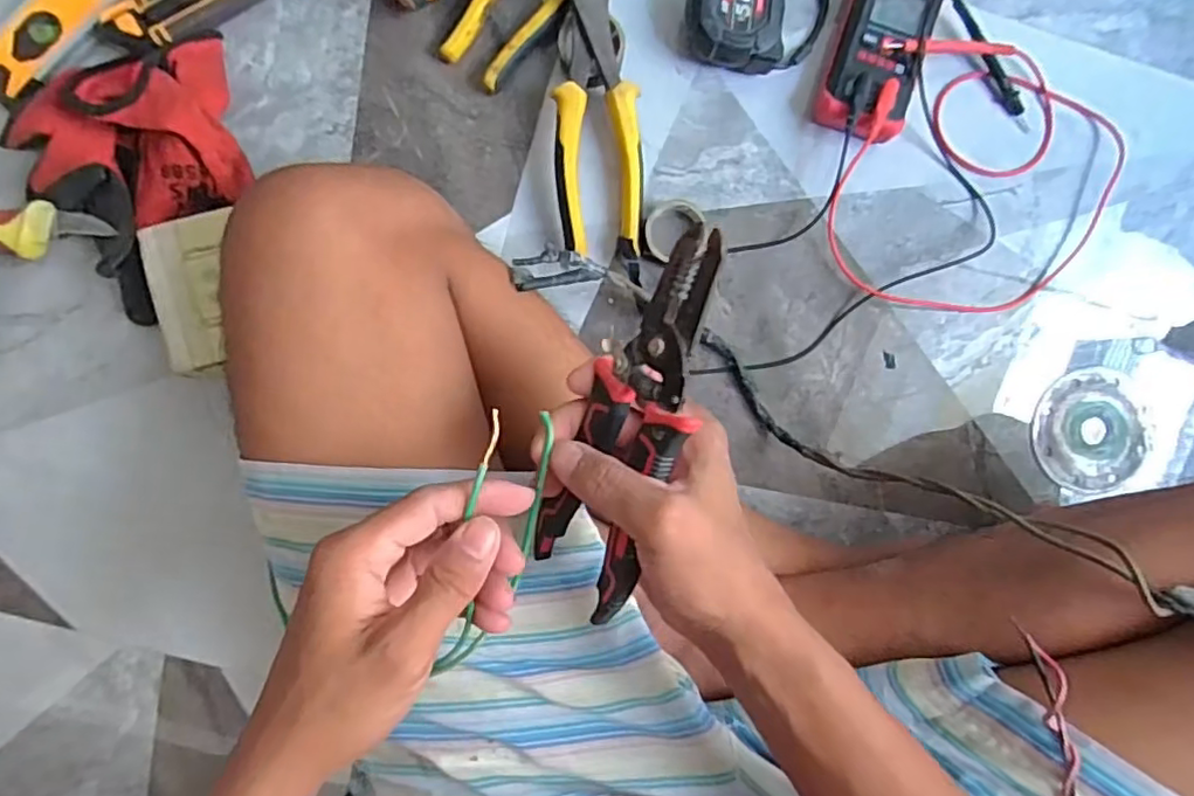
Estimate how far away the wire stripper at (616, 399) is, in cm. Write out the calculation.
Edge pixels: (723, 249), (598, 584)
Actual size ≈ 15.6 cm
Size in the image = √((723 - 598)² + (584 - 249)²) = 358 px
Focal length ≈ 690 px
Distance from the camera = focal length · actual size / size in the image = 690 · 15.6 / 358 = 30.1 cm
